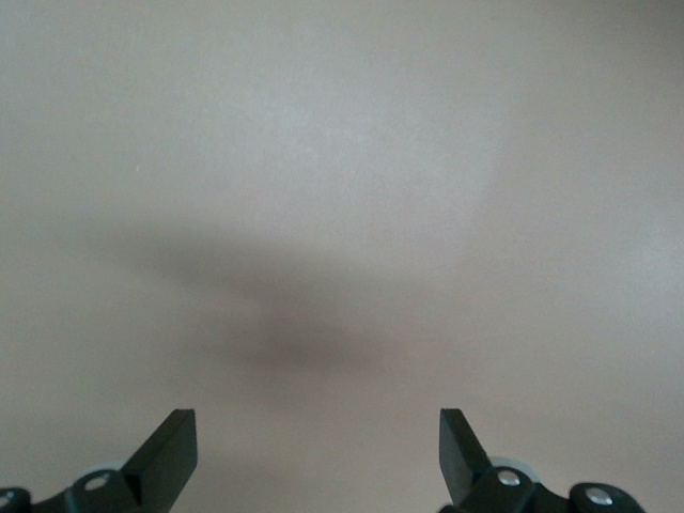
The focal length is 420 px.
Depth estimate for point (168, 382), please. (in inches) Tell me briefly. Point (168, 382) sits 12.2 inches from the camera.
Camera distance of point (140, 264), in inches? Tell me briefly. The depth of point (140, 264) is 11.5 inches.
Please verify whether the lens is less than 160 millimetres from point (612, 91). No
